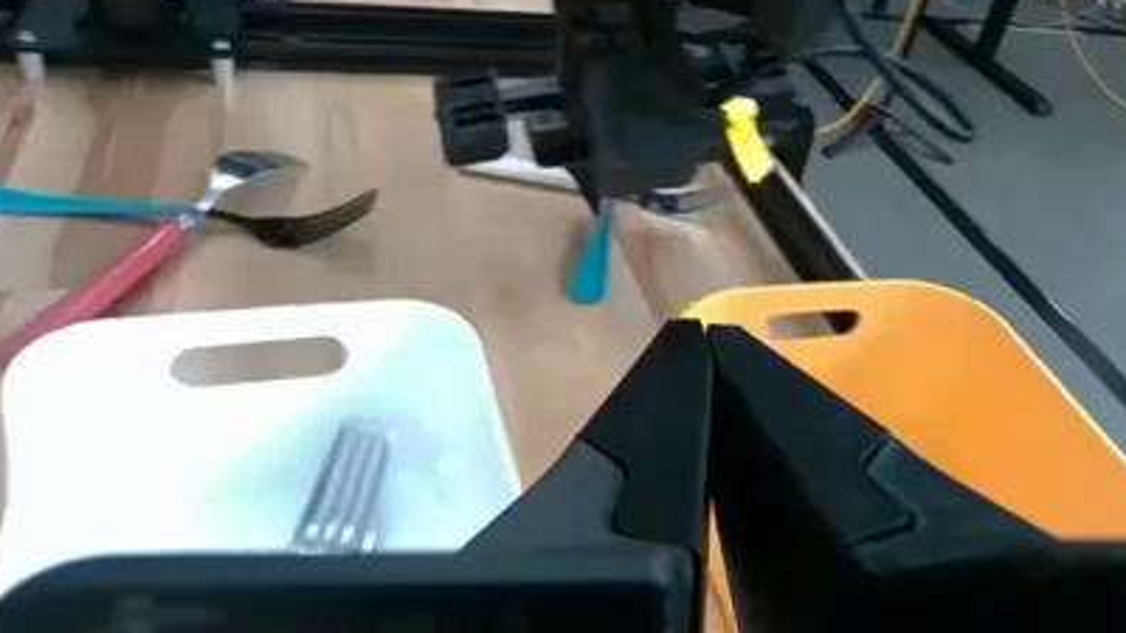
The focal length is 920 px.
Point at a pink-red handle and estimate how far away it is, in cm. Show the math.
Location: (94, 296)
Edge pixels: (1, 362), (185, 232)
Span in pixels = √((185 - 1)² + (362 - 232)²) = 225 px
Physical span ≈ 9.7 cm
Distance = focal length × physical span / span in pixels = 920 × 9.7 / 225 = 39.7 cm
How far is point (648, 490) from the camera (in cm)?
6.5
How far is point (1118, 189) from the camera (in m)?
2.713
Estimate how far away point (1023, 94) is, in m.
3.112
